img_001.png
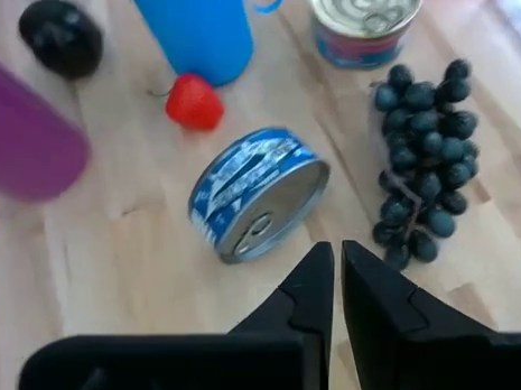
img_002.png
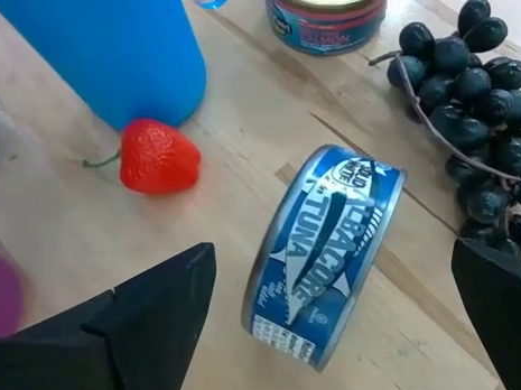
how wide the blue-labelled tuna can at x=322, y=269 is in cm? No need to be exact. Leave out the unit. 3
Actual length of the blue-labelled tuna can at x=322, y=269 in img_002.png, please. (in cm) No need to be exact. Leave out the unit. 7
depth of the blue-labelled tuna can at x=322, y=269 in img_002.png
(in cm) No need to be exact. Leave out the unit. 11
